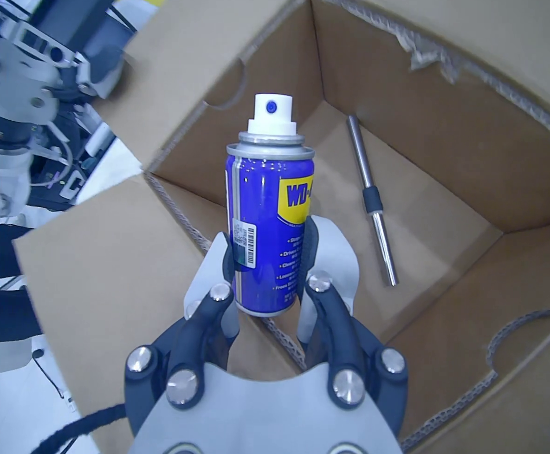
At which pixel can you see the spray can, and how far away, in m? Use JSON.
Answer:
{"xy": [269, 203], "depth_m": 0.098}

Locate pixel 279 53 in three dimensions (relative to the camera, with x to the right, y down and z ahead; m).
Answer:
(0.003, -0.173, 0.215)

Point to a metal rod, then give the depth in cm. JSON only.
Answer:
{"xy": [372, 203], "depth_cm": 27.7}

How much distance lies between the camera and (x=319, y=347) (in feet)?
0.248

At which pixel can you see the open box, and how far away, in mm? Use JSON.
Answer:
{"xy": [404, 117], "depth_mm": 220}

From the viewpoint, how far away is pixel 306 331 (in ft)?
0.294

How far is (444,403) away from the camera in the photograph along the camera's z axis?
0.457 feet

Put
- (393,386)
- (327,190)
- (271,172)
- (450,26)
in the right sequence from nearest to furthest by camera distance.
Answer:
(393,386) → (271,172) → (450,26) → (327,190)

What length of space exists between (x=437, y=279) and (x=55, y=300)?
371mm

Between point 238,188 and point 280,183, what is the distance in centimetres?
1.9

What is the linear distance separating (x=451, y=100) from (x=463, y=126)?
27 mm

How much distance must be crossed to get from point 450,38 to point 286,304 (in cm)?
21.1

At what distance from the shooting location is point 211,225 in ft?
0.789

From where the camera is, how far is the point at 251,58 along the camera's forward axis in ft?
0.662

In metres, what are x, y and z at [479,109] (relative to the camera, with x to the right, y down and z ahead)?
(0.149, -0.085, 0.149)

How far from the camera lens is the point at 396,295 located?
0.272 metres

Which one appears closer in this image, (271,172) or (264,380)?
(271,172)

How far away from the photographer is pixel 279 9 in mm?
187

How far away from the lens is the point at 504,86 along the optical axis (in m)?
0.127

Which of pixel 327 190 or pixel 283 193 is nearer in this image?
pixel 283 193
